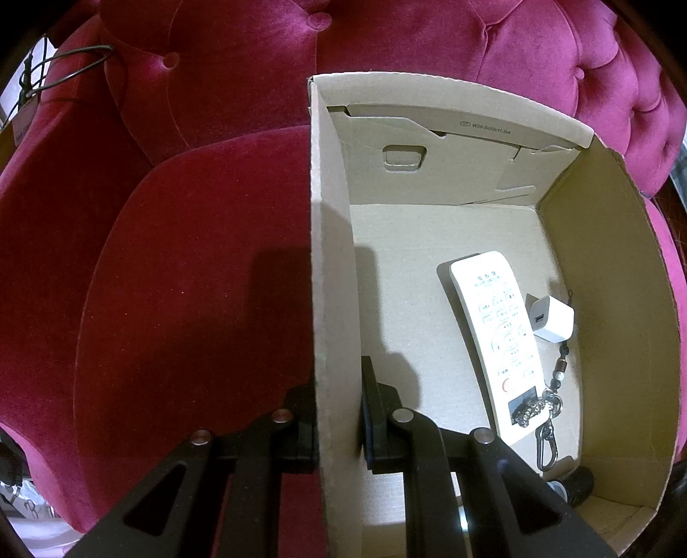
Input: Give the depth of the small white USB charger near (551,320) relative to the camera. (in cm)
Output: 14.4
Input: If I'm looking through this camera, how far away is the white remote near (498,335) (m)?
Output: 0.148
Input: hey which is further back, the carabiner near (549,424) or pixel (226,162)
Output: pixel (226,162)
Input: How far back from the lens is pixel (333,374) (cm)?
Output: 6.8
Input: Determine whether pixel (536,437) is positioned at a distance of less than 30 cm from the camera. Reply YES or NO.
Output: YES
